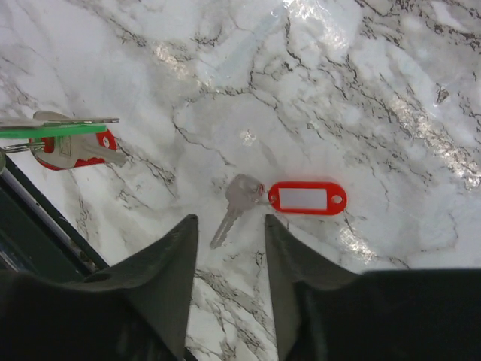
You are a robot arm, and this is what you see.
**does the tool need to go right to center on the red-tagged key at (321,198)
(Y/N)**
Y.

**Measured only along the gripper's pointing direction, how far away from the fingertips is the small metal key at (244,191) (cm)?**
4.6 centimeters.

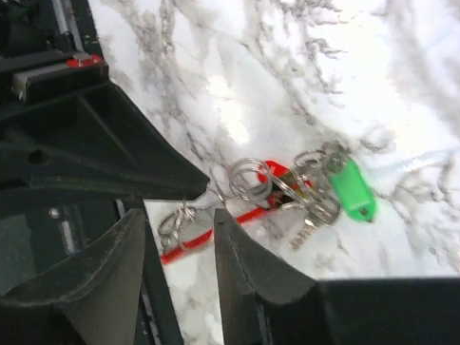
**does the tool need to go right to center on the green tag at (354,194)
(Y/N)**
Y.

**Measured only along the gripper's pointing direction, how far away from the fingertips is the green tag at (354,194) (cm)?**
7.6 centimeters.

